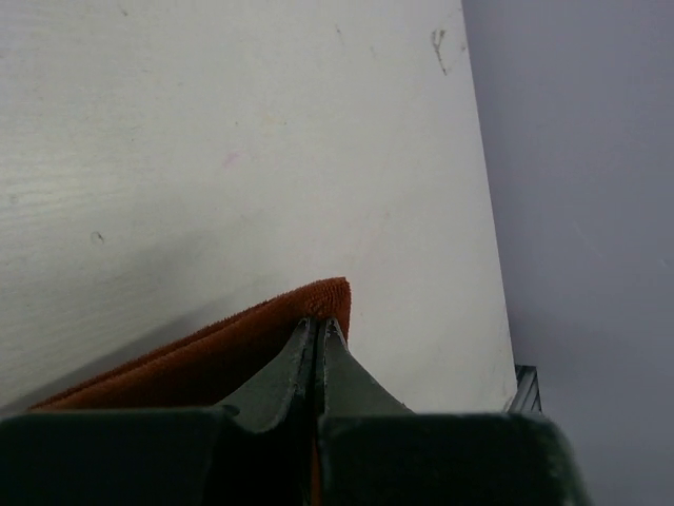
I'd like to know which is nearer the camera: point (559, 283) or point (130, 50). Reply in plain English. Answer: Looks like point (130, 50).
What's the z-distance of point (623, 254) from the camera? Reply in plain English. Answer: Roughly 49.2 cm.
Does point (310, 198) or point (531, 363) sit farther from the camera? Reply in plain English. Answer: Point (531, 363) is more distant.
